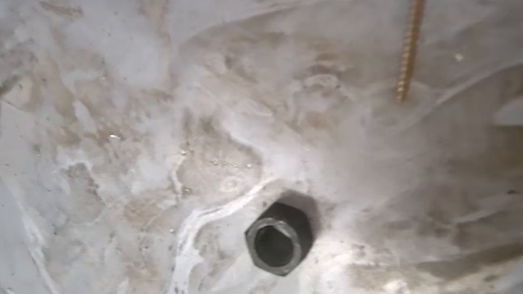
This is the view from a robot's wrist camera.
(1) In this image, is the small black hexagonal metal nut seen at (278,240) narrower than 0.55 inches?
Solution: nope
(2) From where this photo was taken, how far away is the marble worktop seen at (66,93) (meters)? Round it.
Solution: The marble worktop seen at (66,93) sits about 0.15 meters away.
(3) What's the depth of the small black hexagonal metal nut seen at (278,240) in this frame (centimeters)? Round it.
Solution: I'd say 13 centimeters.
